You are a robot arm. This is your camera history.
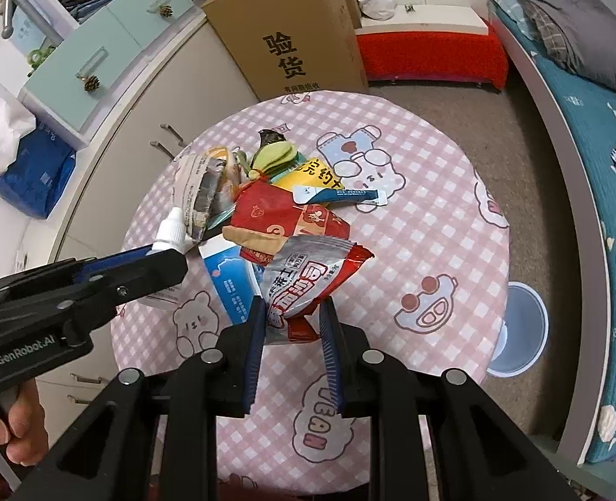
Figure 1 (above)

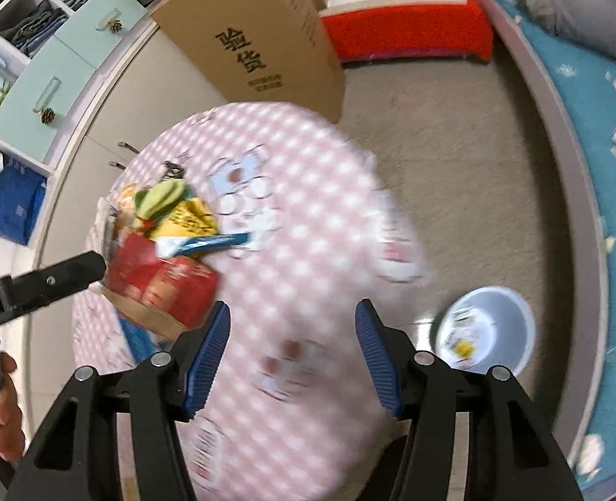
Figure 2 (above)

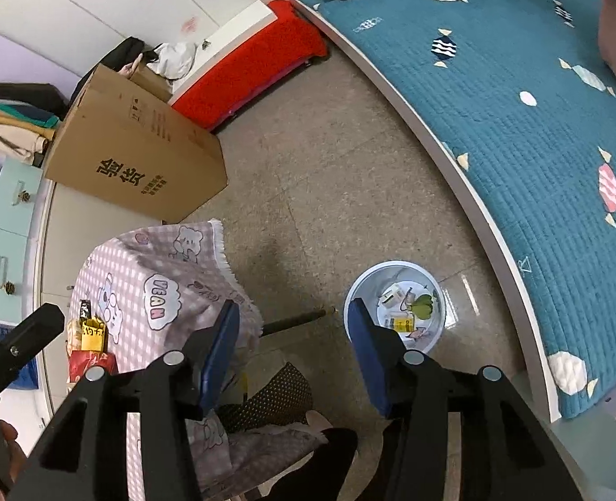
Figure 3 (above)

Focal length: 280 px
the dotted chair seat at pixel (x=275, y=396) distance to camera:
62.3 centimeters
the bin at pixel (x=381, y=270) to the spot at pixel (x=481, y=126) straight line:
40.2 centimeters
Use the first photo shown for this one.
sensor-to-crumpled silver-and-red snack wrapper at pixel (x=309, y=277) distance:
11.9 centimeters
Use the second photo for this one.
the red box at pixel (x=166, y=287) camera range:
22.3 centimeters
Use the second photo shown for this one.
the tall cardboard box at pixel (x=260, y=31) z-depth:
69.6 centimeters
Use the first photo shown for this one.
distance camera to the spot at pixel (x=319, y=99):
38.4 centimeters
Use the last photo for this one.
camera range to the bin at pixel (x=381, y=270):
65.4 centimeters
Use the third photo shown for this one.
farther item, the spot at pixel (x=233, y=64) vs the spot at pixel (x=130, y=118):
the spot at pixel (x=233, y=64)
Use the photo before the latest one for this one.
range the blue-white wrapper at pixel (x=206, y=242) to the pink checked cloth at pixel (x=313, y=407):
17.8 centimeters
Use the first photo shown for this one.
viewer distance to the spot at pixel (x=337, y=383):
7.7 centimeters
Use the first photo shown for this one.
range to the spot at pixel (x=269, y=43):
80.1 centimeters
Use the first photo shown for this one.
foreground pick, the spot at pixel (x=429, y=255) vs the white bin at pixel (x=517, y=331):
the spot at pixel (x=429, y=255)
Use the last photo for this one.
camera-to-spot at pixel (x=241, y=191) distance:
124.4 centimeters
